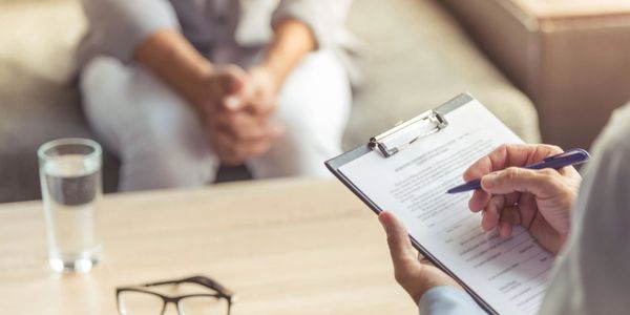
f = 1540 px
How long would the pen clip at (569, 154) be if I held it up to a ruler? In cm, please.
4.0 cm
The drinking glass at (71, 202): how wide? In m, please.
0.060 m
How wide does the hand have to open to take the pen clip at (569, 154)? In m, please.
0.006 m
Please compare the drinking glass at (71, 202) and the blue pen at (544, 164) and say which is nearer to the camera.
the blue pen
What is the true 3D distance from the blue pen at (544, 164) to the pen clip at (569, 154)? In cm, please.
2.4 cm
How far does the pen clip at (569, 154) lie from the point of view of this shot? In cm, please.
139.6 cm
